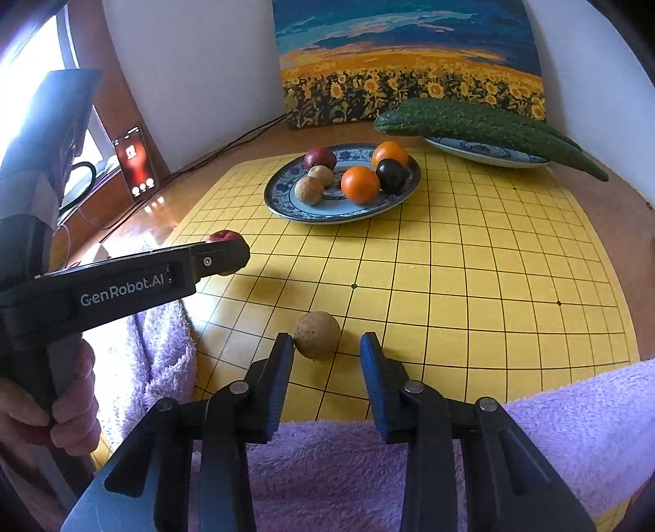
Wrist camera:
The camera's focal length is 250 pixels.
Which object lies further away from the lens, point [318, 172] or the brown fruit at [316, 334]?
point [318, 172]
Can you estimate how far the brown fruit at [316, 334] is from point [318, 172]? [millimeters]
158
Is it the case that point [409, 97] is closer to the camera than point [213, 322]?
Nope
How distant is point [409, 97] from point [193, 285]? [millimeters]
427
